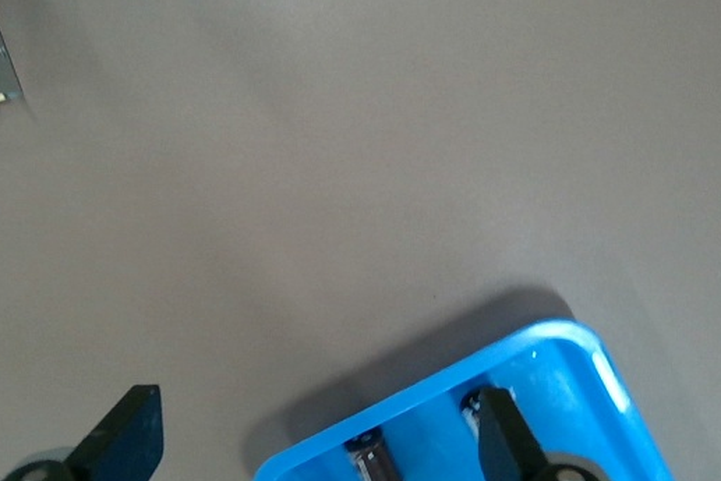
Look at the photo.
Input: In gripper coordinates, how is the capacitor seen at x=367, y=449 offset from the fingertips?
Output: 1.9 centimeters right / 11.8 centimeters down / 19.5 centimeters forward
